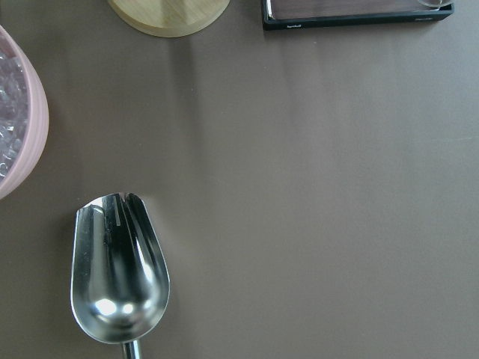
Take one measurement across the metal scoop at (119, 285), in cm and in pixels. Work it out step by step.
Actual size ~ 14.7 cm
Opposite edges: (116, 343), (125, 193)
Size in the image = sqrt((125 - 116)**2 + (343 - 193)**2) = 150 px
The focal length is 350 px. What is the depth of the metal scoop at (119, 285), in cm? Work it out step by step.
Depth = focal length * actual size / size in the image = 350 * 14.7 / 150 = 34.3 cm
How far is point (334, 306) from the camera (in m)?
0.39
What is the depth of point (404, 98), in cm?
39.3
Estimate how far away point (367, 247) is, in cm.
38.8
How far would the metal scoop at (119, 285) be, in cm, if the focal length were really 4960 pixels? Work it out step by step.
Depth = focal length * actual size / size in the image = 4960 * 14.7 / 150 = 486.1 cm
